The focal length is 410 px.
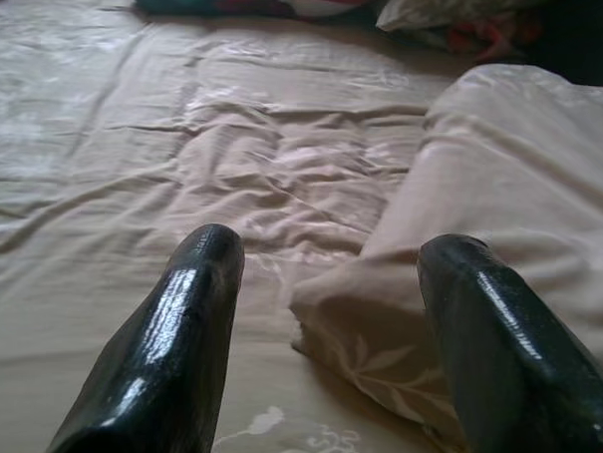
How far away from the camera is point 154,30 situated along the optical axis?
2.928 feet

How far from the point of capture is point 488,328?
68 millimetres

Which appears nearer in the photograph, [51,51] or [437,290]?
[437,290]

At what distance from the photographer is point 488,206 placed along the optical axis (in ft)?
1.24

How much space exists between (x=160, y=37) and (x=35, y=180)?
0.51 meters

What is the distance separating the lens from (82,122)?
617 millimetres

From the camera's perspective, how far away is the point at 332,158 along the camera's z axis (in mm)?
610

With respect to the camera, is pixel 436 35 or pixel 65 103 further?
pixel 436 35

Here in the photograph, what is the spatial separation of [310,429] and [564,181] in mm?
351

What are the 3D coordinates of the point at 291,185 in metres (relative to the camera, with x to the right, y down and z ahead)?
(-0.015, -0.056, 0.549)

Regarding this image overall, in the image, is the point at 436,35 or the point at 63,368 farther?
the point at 436,35

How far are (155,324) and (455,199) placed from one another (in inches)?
14.70

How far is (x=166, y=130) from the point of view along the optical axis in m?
0.62

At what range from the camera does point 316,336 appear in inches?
13.74

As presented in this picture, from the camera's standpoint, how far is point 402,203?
16.80 inches

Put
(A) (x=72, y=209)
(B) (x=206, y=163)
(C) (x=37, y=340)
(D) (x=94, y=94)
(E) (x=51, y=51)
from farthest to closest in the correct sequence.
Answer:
1. (E) (x=51, y=51)
2. (D) (x=94, y=94)
3. (B) (x=206, y=163)
4. (A) (x=72, y=209)
5. (C) (x=37, y=340)

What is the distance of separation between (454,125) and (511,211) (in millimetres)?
191

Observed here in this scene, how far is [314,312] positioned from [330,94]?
0.54 meters

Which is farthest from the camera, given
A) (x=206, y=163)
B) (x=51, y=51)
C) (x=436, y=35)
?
(x=436, y=35)

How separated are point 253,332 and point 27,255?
0.845 ft

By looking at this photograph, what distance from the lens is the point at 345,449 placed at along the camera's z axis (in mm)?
310

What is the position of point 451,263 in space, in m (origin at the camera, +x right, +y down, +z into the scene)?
(0.032, 0.008, 0.086)

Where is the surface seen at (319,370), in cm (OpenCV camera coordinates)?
(1.6, 12.9, 35.5)
